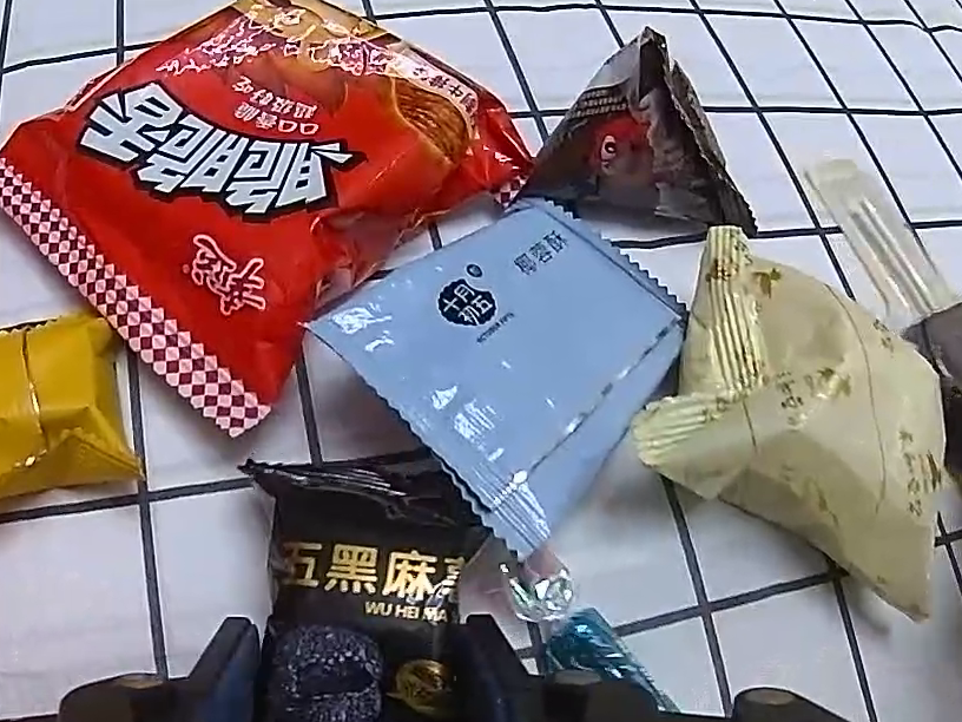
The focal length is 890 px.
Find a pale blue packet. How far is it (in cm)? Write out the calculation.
Pixel: (520, 348)
Endpoints: (436, 251), (613, 448)
Span in pixels = √((613 − 436)² + (448 − 251)²) = 265 px
Real span ≈ 5.4 cm
Distance from the camera = focal length × real span / span in pixels = 890 × 5.4 / 265 = 18.1 cm
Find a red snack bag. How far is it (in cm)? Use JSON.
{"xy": [232, 177], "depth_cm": 18.8}
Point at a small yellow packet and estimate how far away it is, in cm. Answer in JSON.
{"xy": [10, 412], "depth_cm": 17.0}
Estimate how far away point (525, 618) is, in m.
0.179
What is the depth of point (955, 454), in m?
0.178
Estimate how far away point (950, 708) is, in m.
0.173
